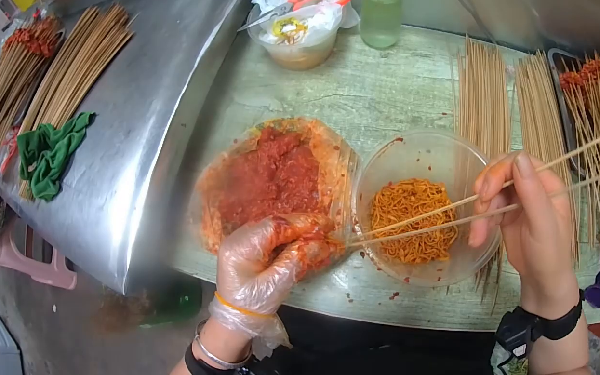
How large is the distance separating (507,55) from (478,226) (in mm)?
494

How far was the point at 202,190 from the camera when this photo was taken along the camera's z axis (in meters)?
0.392

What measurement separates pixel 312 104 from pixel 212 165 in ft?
0.654

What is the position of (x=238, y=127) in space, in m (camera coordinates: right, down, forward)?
(-0.107, -0.100, 0.493)

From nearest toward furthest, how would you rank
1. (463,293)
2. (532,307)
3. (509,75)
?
1. (532,307)
2. (463,293)
3. (509,75)

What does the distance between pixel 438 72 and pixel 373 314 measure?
42.2cm

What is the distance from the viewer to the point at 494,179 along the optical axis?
17.4 centimetres

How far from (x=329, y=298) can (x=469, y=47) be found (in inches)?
20.34

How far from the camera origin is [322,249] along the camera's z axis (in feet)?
0.818

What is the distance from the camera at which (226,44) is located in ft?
1.527

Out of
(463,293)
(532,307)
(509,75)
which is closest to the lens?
(532,307)

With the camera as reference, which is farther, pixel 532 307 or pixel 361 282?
pixel 361 282

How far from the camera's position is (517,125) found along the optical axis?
40.4 centimetres

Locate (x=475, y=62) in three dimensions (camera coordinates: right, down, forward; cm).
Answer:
(32.2, -23.0, 44.0)

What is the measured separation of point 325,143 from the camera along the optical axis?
1.236 ft

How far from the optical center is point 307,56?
1.523ft

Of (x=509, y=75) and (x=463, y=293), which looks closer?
(x=463, y=293)

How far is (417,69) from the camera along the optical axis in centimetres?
46.8

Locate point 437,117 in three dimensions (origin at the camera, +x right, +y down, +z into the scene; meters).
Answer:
(0.224, -0.114, 0.437)

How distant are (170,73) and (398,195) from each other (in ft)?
1.264

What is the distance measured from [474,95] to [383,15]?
213mm

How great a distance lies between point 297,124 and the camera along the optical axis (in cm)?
39.9

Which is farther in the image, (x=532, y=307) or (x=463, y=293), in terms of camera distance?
(x=463, y=293)
